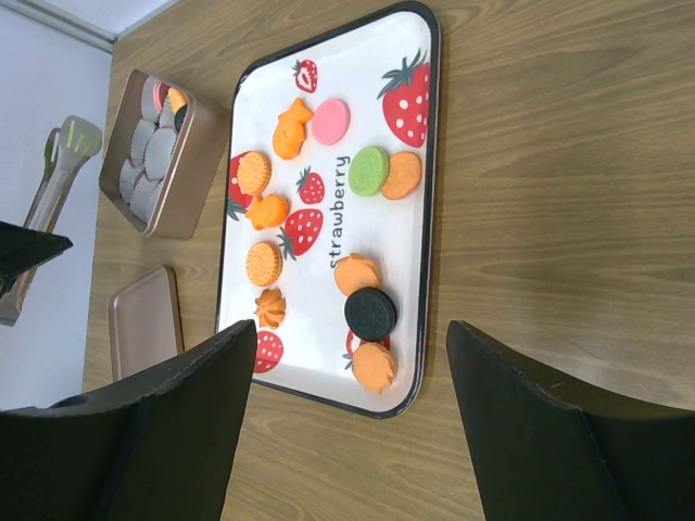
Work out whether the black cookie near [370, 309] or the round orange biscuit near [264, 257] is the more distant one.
The round orange biscuit.

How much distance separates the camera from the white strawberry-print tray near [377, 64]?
Roughly 39.1 centimeters.

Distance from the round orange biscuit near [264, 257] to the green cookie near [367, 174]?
Roughly 14.8 centimeters.

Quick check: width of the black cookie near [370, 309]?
Roughly 4.6 centimeters.

